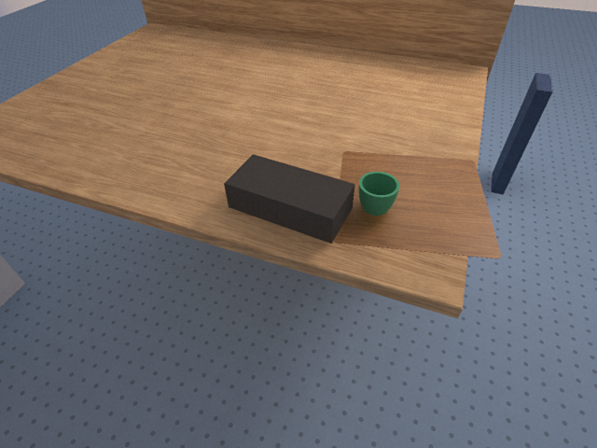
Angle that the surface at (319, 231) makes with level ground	90°
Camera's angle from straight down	44°
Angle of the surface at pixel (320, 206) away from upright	90°
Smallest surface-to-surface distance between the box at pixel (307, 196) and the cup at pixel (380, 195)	0.8 centimetres
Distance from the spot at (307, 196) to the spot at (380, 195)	12.6 centimetres
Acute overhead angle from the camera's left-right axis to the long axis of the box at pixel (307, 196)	27°
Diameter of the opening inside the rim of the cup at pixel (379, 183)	6.1 centimetres
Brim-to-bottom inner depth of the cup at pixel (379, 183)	4.9 centimetres
